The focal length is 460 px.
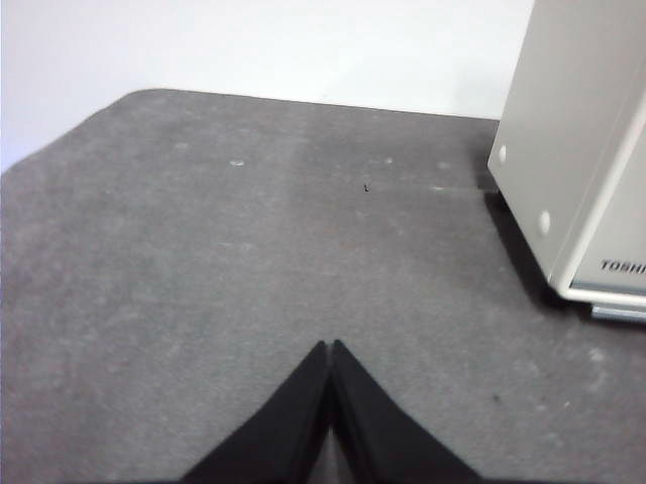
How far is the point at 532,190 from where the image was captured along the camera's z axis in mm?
363

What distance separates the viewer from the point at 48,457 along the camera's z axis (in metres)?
0.22

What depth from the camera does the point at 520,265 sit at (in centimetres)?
38.3

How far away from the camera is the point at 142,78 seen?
2.338 ft

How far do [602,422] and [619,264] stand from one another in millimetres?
98

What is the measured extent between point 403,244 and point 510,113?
0.537ft

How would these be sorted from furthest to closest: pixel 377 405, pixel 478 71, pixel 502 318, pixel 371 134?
pixel 478 71 > pixel 371 134 > pixel 502 318 > pixel 377 405

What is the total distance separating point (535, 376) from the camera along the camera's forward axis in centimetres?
28.2

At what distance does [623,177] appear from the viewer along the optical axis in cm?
25.9

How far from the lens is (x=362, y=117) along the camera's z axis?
678 millimetres

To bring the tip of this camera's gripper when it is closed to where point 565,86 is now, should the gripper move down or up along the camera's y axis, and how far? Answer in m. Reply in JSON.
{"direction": "up", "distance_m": 0.140}

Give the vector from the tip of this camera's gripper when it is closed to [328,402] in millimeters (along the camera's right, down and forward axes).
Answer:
(-2, 59, 129)

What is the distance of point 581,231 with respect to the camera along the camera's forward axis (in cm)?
28.6

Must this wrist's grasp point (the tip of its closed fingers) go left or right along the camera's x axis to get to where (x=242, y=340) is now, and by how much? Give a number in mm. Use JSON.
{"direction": "left", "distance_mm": 56}

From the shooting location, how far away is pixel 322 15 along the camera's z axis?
648mm

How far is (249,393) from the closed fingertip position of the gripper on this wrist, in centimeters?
15.0

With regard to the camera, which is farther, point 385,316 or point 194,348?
point 385,316

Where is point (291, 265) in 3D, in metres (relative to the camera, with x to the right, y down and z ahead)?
(-0.031, 0.018, 0.358)

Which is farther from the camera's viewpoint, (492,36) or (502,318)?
(492,36)

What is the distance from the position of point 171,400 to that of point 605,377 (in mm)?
258

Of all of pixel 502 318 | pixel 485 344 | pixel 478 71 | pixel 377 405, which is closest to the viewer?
pixel 377 405

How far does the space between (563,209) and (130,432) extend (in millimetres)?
292

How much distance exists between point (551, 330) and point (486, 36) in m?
0.49

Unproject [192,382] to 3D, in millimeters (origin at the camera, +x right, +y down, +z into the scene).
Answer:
(-78, 79, 258)

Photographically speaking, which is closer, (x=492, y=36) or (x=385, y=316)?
(x=385, y=316)

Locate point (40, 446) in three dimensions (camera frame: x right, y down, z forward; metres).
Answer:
(-0.139, 0.098, 0.220)

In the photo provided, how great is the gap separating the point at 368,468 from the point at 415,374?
0.672 feet
